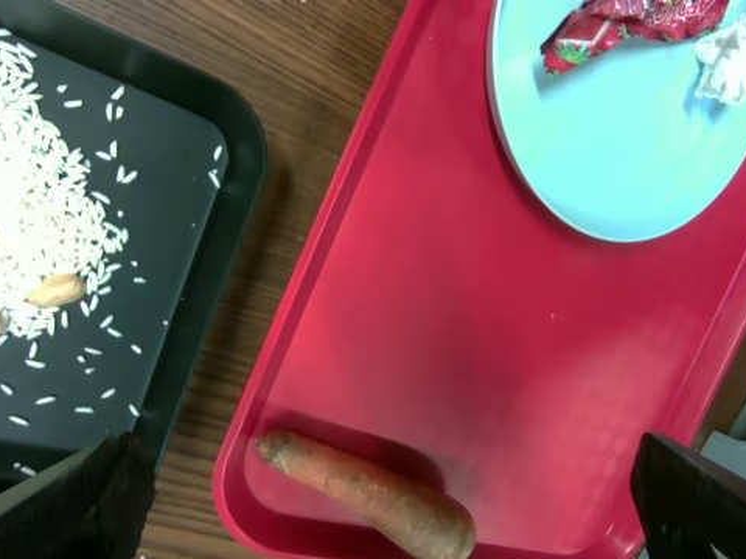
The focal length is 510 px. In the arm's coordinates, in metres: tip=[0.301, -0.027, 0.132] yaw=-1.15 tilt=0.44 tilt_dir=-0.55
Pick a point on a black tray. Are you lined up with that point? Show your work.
Black tray: pixel (185, 222)
Going straight down, the gripper lands at: (279, 300)
Gap right in the picture ≈ -0.035 m
Gap up in the picture ≈ 0.032 m
Picture right, in the arm's axes = (cos(yaw), sin(yaw)) = (cos(-1.15), sin(-1.15)) = (0.408, -0.913)
Picture up, in the arm's axes = (-sin(yaw), cos(yaw)) = (0.913, 0.408)
Move = gap right × picture right + gap up × picture up = -0.035 × (0.408, -0.913) + 0.032 × (0.913, 0.408) = (0.015, 0.045) m
Target = tip + move = (0.301, -0.027) + (0.015, 0.045) = (0.316, 0.018) m
Length of the move = √(0.015² + 0.045²) = 0.047 m
Lined up (within 0.02 m)? 0.047 ≥ 0.02, so no
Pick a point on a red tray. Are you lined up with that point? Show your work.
Red tray: pixel (490, 342)
Going straight down, the gripper lands at: (279, 300)
Gap right in the picture ≈ 0.115 m
Gap up in the picture ≈ -0.037 m
Picture right, in the arm's axes = (cos(yaw), sin(yaw)) = (cos(-1.15), sin(-1.15)) = (0.408, -0.913)
Picture up, in the arm's axes = (-sin(yaw), cos(yaw)) = (0.913, 0.408)
Move = gap right × picture right + gap up × picture up = 0.115 × (0.408, -0.913) + (-0.037) × (0.913, 0.408) = (0.013, -0.120) m
Target = tip + move = (0.301, -0.027) + (0.013, -0.120) = (0.314, -0.147) m
Length of the move = √(0.013² + (-0.120)²) = 0.121 m
Lined up (within 0.02 m)? 0.121 ≥ 0.02, so no
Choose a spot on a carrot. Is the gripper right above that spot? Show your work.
Carrot: pixel (420, 519)
Going straight down, the gripper lands at: (279, 300)
Gap right in the picture ≈ 0.061 m
Gap up in the picture ≈ -0.113 m
Picture right, in the arm's axes = (cos(yaw), sin(yaw)) = (cos(-1.15), sin(-1.15)) = (0.408, -0.913)
Picture up, in the arm's axes = (-sin(yaw), cos(yaw)) = (0.913, 0.408)
Move = gap right × picture right + gap up × picture up = 0.061 × (0.408, -0.913) + (-0.113) × (0.913, 0.408) = (-0.078, -0.102) m
Target = tip + move = (0.301, -0.027) + (-0.078, -0.102) = (0.223, -0.129) m
Length of the move = √((-0.078)² + (-0.102)²) = 0.128 m
Lined up (within 0.02 m)? 0.128 ≥ 0.02, so no
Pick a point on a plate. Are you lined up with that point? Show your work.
Plate: pixel (628, 149)
Going straight down, the gripper lands at: (279, 300)
Gap right in the picture ≈ 0.194 m
Gap up in the picture ≈ 0.067 m
Picture right, in the arm's axes = (cos(yaw), sin(yaw)) = (cos(-1.15), sin(-1.15)) = (0.408, -0.913)
Picture up, in the arm's axes = (-sin(yaw), cos(yaw)) = (0.913, 0.408)
Move = gap right × picture right + gap up × picture up = 0.194 × (0.408, -0.913) + 0.067 × (0.913, 0.408) = (0.140, -0.150) m
Target = tip + move = (0.301, -0.027) + (0.140, -0.150) = (0.441, -0.177) m
Length of the move = √(0.140² + (-0.150)²) = 0.205 m
Lined up (within 0.02 m)? 0.205 ≥ 0.02, so no
